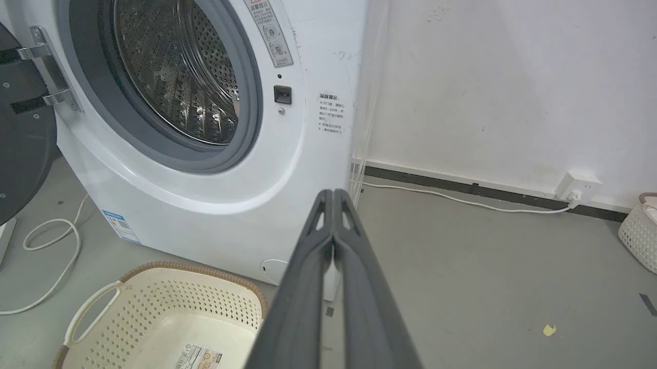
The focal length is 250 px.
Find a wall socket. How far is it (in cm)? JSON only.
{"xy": [580, 182], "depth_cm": 75.2}
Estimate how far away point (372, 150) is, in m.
0.90
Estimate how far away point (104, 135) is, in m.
0.47
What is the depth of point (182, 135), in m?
0.53
